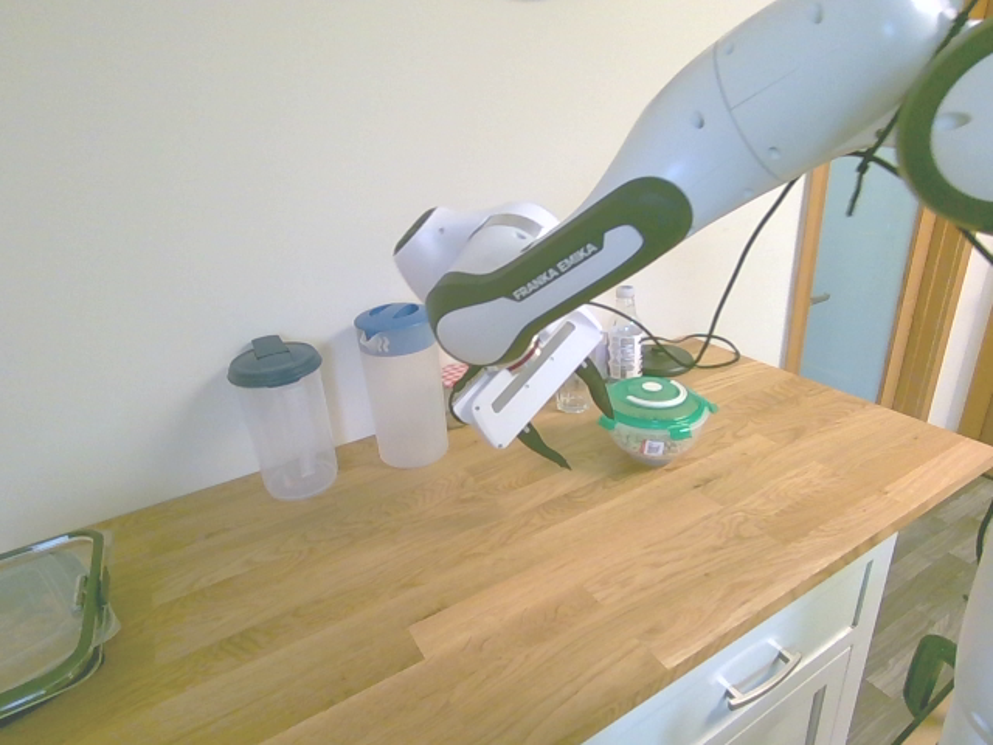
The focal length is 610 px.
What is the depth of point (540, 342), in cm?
72.0
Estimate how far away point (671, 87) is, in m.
0.44
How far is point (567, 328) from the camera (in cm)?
73.5
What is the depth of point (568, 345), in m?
0.74
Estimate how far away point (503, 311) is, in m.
0.52
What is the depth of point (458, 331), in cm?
53.5
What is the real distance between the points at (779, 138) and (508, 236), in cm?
24.7
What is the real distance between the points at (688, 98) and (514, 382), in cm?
37.6
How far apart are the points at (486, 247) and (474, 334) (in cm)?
8.7
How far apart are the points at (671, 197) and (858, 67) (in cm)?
12.6
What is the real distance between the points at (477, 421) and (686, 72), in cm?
41.2
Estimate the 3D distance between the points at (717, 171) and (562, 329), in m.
0.33
